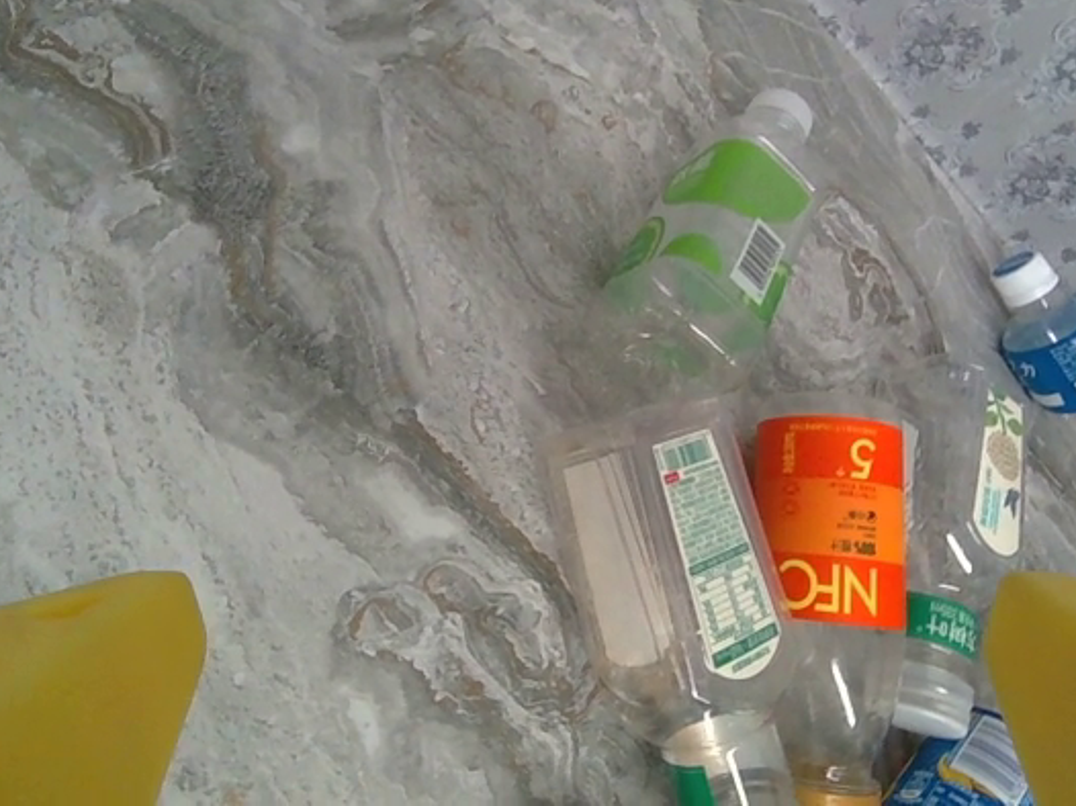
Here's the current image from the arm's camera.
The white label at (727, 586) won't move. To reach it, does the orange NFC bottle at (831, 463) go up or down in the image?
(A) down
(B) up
(A)
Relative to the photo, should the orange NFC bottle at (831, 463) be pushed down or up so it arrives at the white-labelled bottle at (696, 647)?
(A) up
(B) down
(B)
